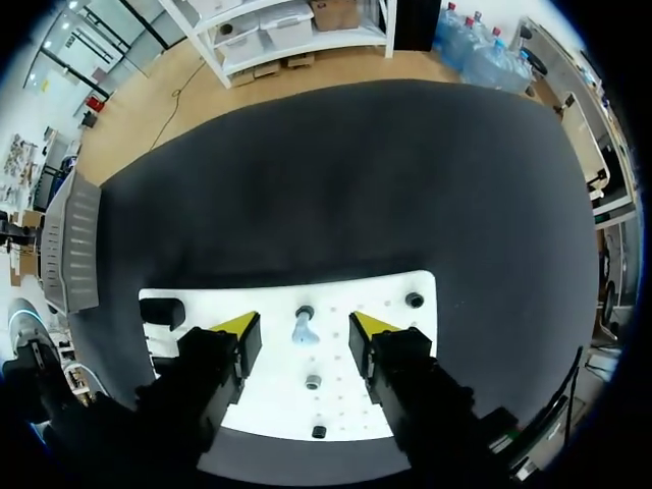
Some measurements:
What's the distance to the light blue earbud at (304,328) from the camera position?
Approx. 12.5cm
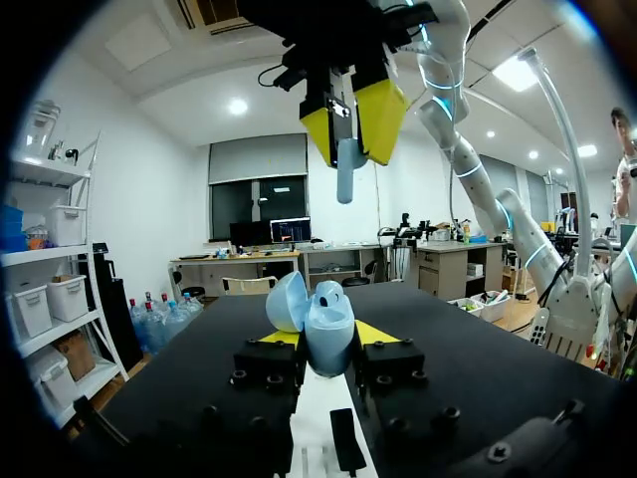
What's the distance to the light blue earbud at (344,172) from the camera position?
Approx. 9.0cm
